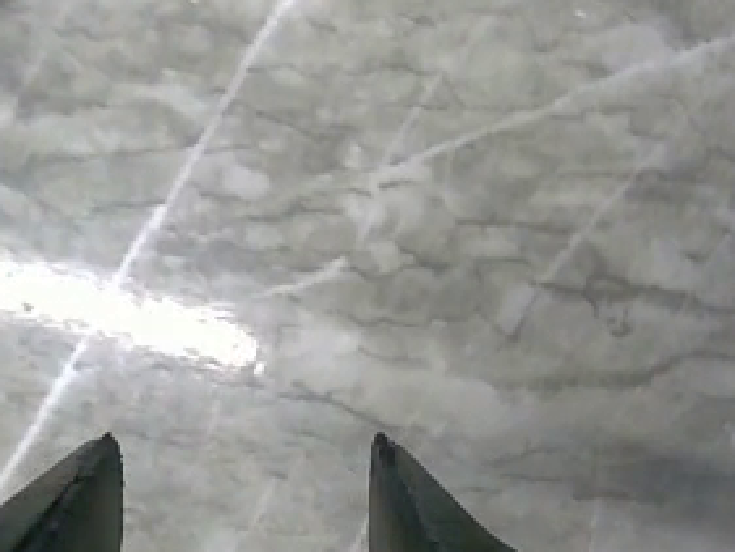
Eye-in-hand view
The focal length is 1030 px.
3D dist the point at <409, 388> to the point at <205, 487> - 0.052 meters
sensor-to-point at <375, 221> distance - 0.214 meters
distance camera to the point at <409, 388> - 0.218 meters
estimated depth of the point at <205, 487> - 0.228 meters
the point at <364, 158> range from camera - 0.213 meters
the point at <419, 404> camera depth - 0.219 meters
